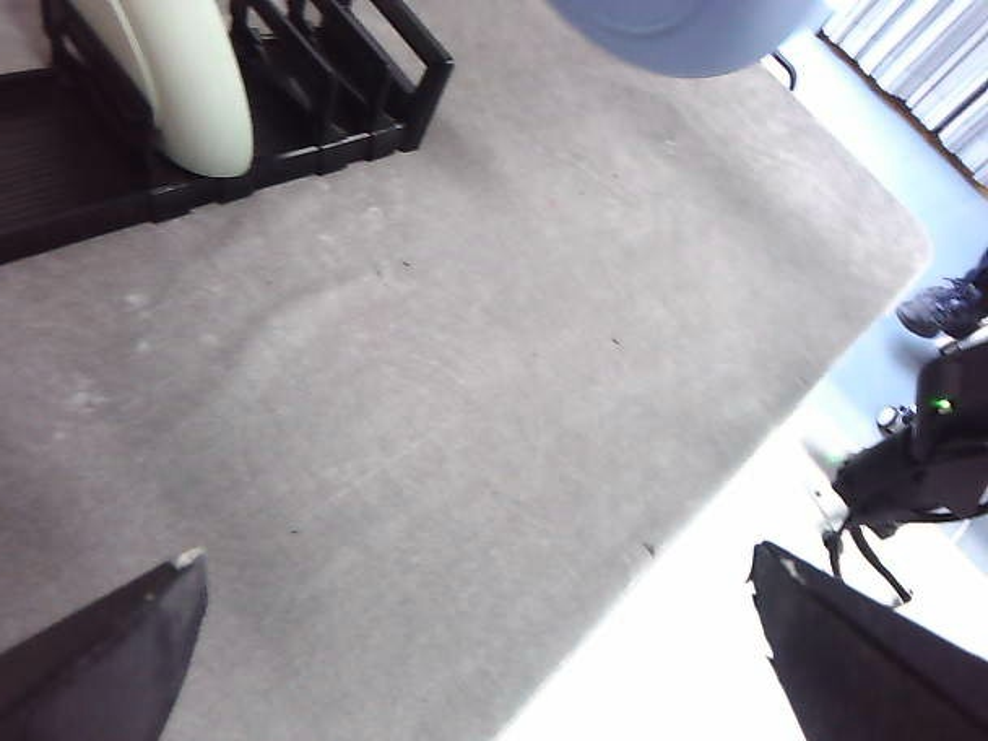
Would you say the black rack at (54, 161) is left or right of the gripper?
A: left
B: right
Answer: A
How far in front of the tool tip does the black rack sit along the gripper's pointing direction, ignoring sideways offset?
A: 20.3 cm
B: 12.0 cm
C: 34.1 cm
D: 57.5 cm
Answer: C
In the hand cam, gripper up or down to aim squarely at the black rack?
A: up
B: down
Answer: A
